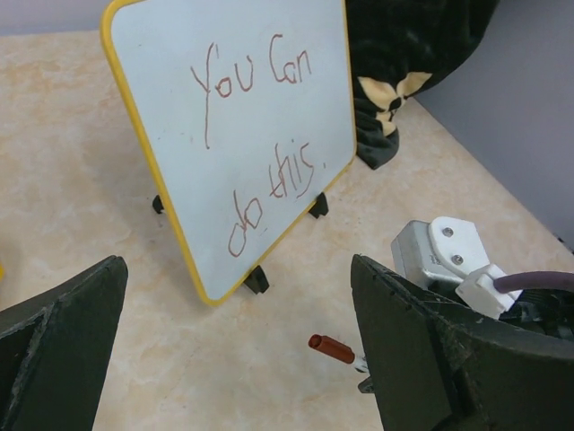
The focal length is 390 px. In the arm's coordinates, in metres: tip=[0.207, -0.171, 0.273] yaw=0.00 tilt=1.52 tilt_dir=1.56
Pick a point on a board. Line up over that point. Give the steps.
Board: pixel (230, 67)
Going straight down, the gripper lands at: (171, 405)
Error right in the picture ~ 0.007 m
Error up in the picture ~ 0.237 m
Picture right, in the arm's axes = (cos(yaw), sin(yaw)) = (cos(0.00), sin(0.00)) = (1.000, 0.000)
Picture up, in the arm's axes = (-sin(yaw), cos(yaw)) = (0.000, 1.000)
Move = error right * picture right + error up * picture up = 0.007 * (1.000, 0.000) + 0.237 * (0.000, 1.000) = (0.007, 0.237) m
Goal = tip + move = (0.207, -0.171) + (0.007, 0.237) = (0.214, 0.066) m
Length of the move = sqrt(0.007**2 + 0.237**2) = 0.237 m
Already lined up (within 0.02 m)? 0.237 >= 0.02, so no
